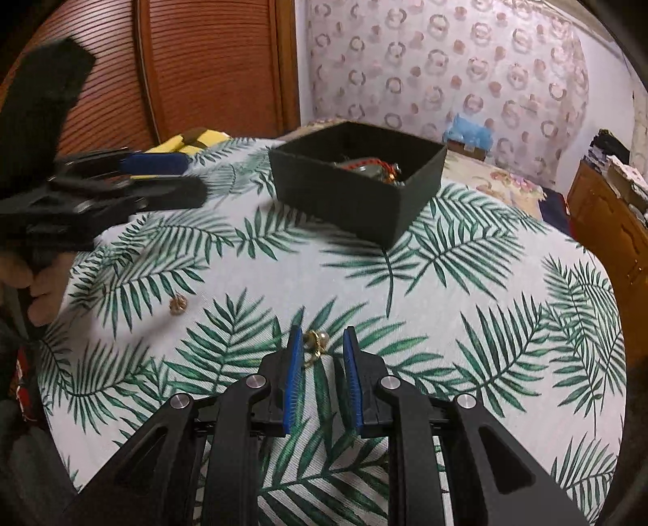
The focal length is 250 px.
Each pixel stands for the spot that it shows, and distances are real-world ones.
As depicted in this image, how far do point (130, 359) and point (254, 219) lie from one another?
16.3cm

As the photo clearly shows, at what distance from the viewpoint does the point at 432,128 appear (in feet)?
5.216

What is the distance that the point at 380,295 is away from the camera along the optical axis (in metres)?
0.161

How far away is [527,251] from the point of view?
18.2cm

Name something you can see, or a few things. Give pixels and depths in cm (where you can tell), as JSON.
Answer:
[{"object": "black box", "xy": [357, 202], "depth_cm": 17.7}, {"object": "slatted wooden door", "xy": [194, 68]}, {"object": "pearl", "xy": [316, 342], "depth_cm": 13.9}]

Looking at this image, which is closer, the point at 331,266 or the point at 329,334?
the point at 329,334

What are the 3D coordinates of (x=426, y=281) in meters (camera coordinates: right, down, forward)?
(0.074, 0.006, 0.167)

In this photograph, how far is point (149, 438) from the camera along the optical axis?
4.5 centimetres

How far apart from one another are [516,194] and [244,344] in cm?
120.2

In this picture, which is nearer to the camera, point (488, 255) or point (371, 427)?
point (371, 427)

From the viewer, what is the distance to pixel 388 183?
0.150m

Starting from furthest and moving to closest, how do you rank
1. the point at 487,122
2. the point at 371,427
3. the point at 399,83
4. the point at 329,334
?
the point at 399,83
the point at 487,122
the point at 329,334
the point at 371,427

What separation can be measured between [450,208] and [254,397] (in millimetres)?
243

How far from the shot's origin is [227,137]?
2.129 feet

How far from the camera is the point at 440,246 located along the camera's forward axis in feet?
0.624

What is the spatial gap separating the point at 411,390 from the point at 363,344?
6.4 centimetres

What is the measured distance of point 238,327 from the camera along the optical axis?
149 mm

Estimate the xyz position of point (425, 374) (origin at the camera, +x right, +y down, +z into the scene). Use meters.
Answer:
(0.057, 0.057, 0.123)
